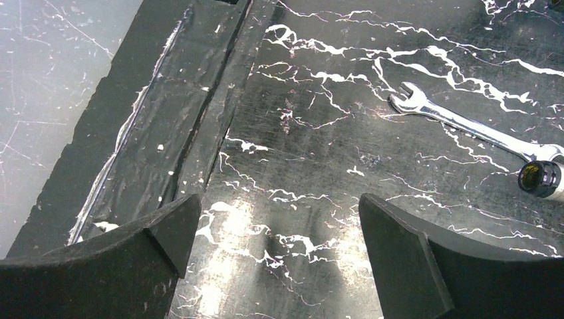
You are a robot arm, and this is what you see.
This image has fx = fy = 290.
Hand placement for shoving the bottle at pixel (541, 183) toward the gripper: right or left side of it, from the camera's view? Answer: right
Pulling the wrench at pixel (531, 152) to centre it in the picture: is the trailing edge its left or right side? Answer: right
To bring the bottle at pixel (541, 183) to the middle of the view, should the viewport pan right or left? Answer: right
